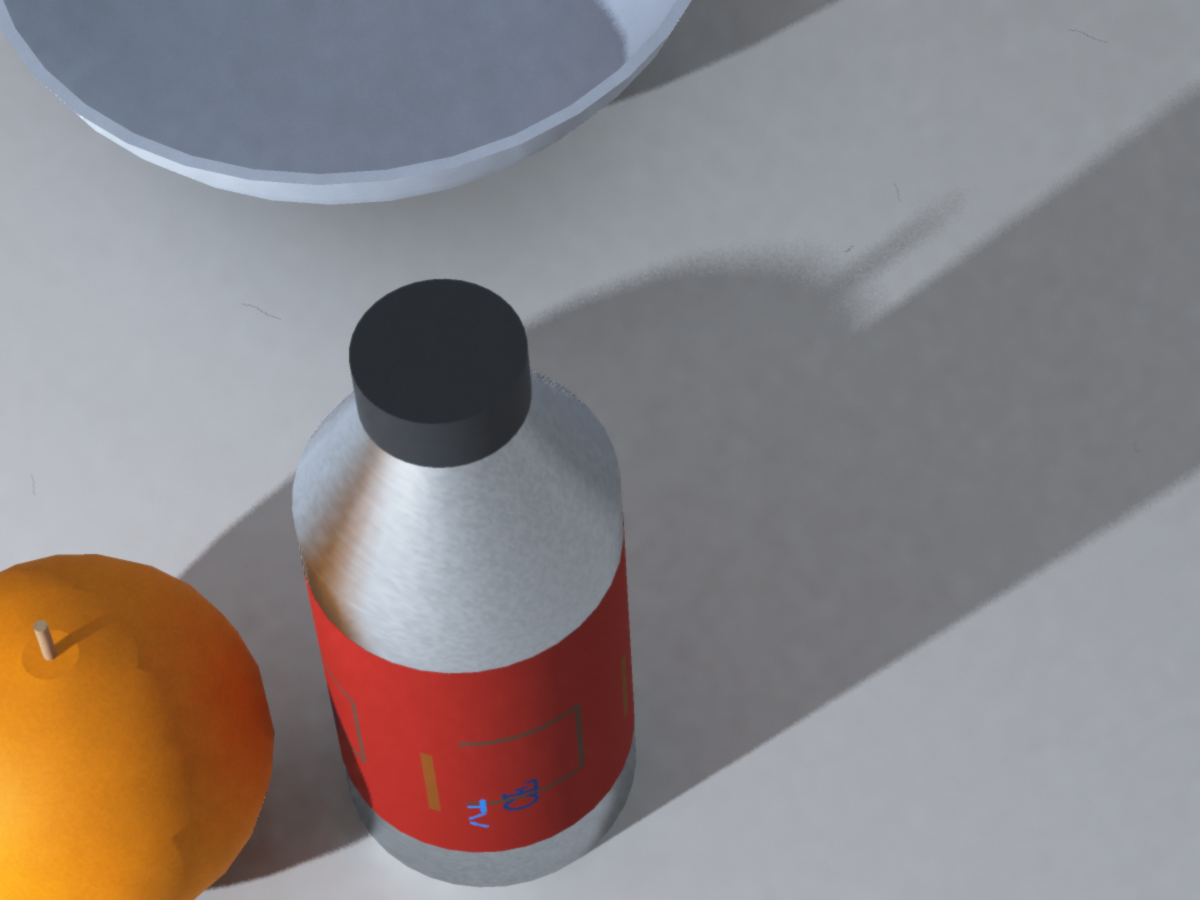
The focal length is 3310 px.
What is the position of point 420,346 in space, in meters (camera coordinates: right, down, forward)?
(-0.030, -0.017, 0.554)

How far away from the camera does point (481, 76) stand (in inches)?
30.12

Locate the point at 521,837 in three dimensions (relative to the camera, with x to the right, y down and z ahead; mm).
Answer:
(-15, 75, 637)

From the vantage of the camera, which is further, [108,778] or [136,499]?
[136,499]

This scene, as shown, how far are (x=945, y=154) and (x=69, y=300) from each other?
200 millimetres

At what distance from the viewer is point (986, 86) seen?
76.3 centimetres

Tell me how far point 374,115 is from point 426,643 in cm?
21.5

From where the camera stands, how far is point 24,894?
0.61 meters

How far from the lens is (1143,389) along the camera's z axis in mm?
714

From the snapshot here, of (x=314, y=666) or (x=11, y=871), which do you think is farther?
(x=314, y=666)

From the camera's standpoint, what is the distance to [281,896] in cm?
65.3

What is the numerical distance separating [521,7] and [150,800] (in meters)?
0.25

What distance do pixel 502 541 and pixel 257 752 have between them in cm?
8.6

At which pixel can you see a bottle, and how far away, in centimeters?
(469, 593), 56.9 centimeters

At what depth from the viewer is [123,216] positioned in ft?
2.46

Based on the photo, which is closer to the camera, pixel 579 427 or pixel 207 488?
pixel 579 427

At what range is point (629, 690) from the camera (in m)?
0.64

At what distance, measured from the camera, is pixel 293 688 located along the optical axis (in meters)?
0.68
